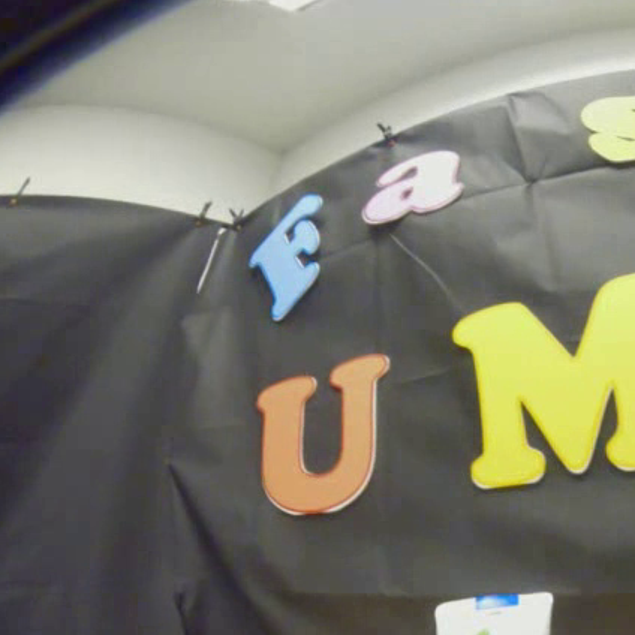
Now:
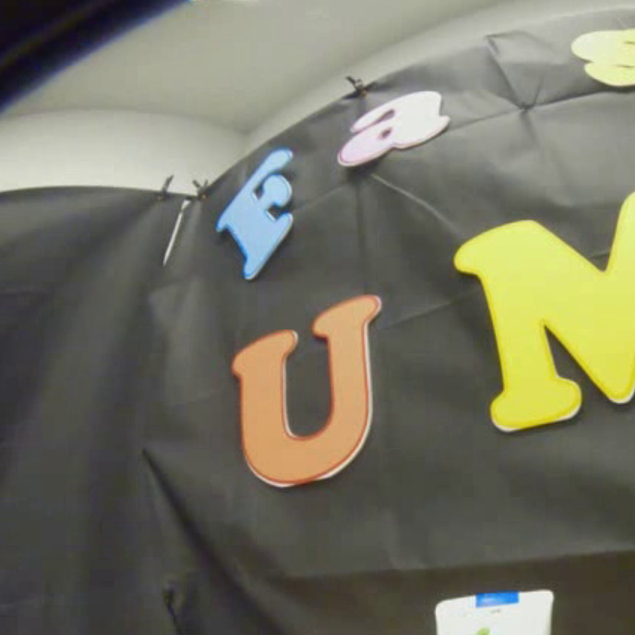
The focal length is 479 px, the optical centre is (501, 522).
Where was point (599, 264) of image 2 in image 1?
[571, 349]
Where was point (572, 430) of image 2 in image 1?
[536, 492]
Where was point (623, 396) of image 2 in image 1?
[579, 467]
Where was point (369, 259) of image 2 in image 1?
[382, 318]
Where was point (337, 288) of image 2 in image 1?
[353, 341]
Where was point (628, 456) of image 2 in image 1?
[579, 517]
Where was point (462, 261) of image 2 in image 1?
[458, 336]
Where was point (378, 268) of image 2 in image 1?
[389, 328]
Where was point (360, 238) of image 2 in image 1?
[376, 296]
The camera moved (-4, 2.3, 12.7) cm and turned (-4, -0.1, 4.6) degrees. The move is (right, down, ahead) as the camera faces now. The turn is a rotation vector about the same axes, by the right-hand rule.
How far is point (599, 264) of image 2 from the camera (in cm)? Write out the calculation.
Same point in image 1: (571, 349)
Lens distortion: too large to triangulate
Depth ~ 51.1 cm
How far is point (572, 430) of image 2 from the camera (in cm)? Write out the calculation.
Same point in image 1: (536, 492)
Lens distortion: too large to triangulate
Depth ~ 55.3 cm
